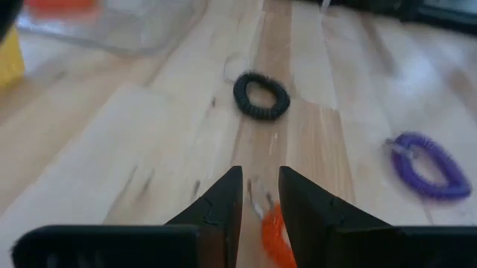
The gripper is lined up with the purple spring keychain at (455, 190) once it moves 13cm to the right and 3cm down.
The axial distance from the jaws to the black coil is 8cm.
To aim the arm at the orange-red coiled keychain at (277, 248), jog it 1cm to the right and 3cm down.
Seen from the wrist camera, the black coil sits off the gripper axis vertically, at 1cm up.
